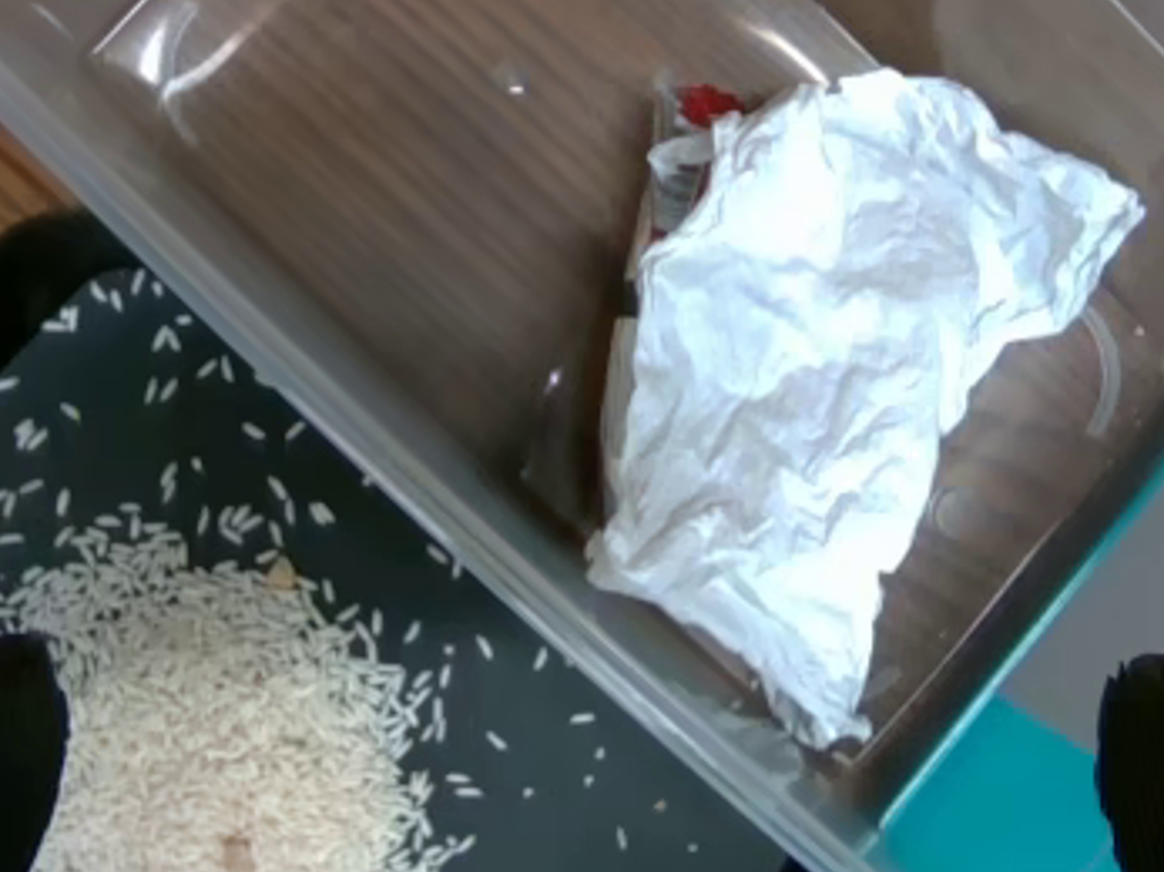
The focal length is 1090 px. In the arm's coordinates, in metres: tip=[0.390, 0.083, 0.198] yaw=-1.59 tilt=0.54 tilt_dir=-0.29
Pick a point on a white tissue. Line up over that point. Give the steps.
White tissue: at (893, 243)
Spot straight below the gripper: (484, 531)
Gap right in the image ~ 0.106 m
Gap up in the image ~ 0.064 m
Image right, in the arm's axes = (cos(yaw), sin(yaw)) = (cos(-1.59), sin(-1.59)) = (-0.019, -1.000)
Image up, in the arm's axes = (-sin(yaw), cos(yaw)) = (1.000, -0.019)
Move = gap right * image right + gap up * image up = 0.106 * (-0.019, -1.000) + 0.064 * (1.000, -0.019) = (0.062, -0.107) m
Target = tip + move = (0.390, 0.083) + (0.062, -0.107) = (0.452, -0.024) m
Distance to move = sqrt(0.062**2 + (-0.107)**2) = 0.124 m
Lined up already (within 0.02 m)? 0.124 >= 0.02, so no
